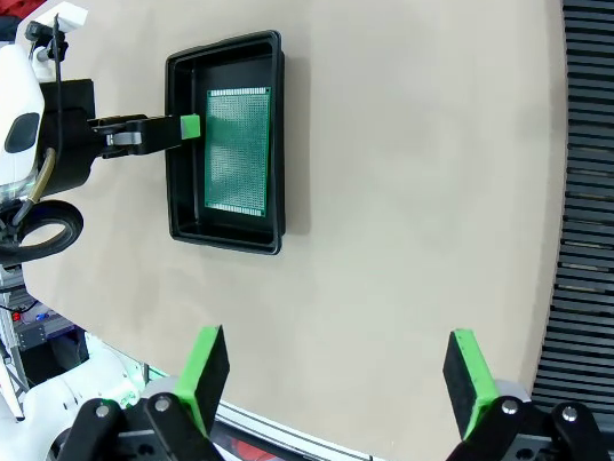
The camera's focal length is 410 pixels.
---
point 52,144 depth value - 26.3 cm
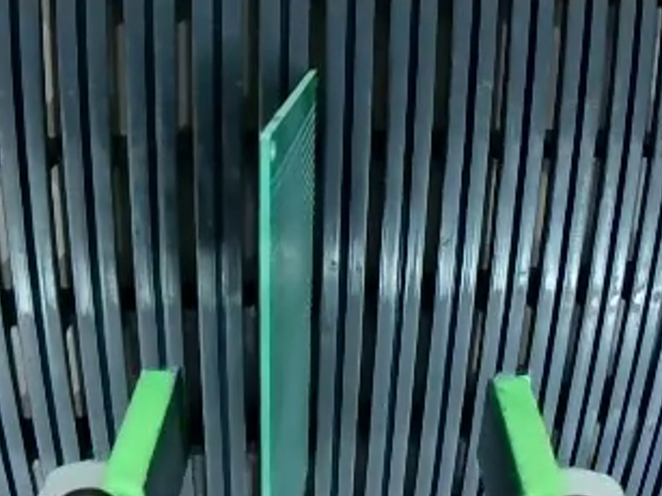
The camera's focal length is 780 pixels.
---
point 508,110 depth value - 19.2 cm
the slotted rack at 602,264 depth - 21.2 cm
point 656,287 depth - 21.9 cm
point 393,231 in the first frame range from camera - 32.1 cm
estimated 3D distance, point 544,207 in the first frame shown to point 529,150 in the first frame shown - 4.2 cm
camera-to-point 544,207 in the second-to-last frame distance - 25.7 cm
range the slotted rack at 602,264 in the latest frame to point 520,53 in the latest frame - 6.7 cm
